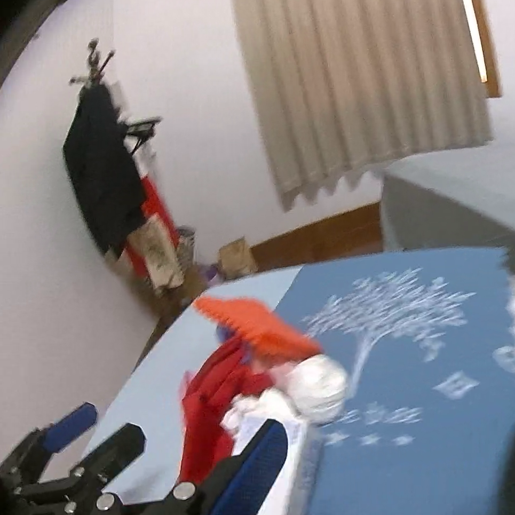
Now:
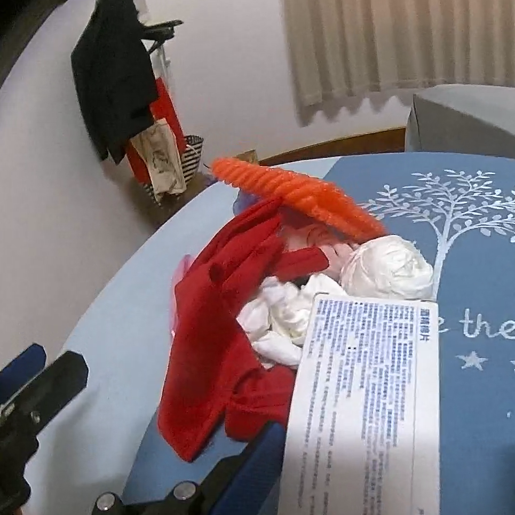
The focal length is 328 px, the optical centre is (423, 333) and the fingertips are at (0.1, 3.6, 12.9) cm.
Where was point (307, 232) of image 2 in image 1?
[262, 357]
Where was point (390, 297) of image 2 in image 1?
[313, 403]
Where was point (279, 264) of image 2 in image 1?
[243, 385]
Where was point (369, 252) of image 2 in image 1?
[299, 372]
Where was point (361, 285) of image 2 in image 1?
[296, 394]
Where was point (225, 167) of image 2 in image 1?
[200, 308]
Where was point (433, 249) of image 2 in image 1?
[357, 355]
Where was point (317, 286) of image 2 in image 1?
[269, 397]
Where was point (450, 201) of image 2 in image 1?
[377, 307]
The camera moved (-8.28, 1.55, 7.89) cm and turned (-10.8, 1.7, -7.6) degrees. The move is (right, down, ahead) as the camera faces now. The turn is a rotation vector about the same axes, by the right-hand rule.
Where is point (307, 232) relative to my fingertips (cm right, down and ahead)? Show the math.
Same point in image 1: (262, 357)
Lens distortion: too large to triangulate
Depth by eye ~ 19.1 cm
Right of the camera ~ -7.4 cm
Down from the camera ~ -6.4 cm
From the fingertips = (right, down, depth) - fingertips = (-7.4, -6.4, 19.1) - (0.1, 3.6, 12.9) = (-7.5, -10.0, 6.2) cm
Would closing now pinch that exact spot? no
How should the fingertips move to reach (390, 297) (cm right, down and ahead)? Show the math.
Same point in image 1: (313, 403)
Lens distortion: too large to triangulate
Depth by eye ~ 17.3 cm
Right of the camera = (x - centre x) * depth / focal length = (390 - 423) * 17.3 / 328 = -1.7 cm
Down from the camera = (y - centre y) * depth / focal length = (297 - 333) * 17.3 / 328 = -1.9 cm
From the fingertips = (right, down, depth) - fingertips = (-1.7, -1.9, 17.3) - (0.1, 3.6, 12.9) = (-1.8, -5.5, 4.4) cm
Would closing now pinch that exact spot? no
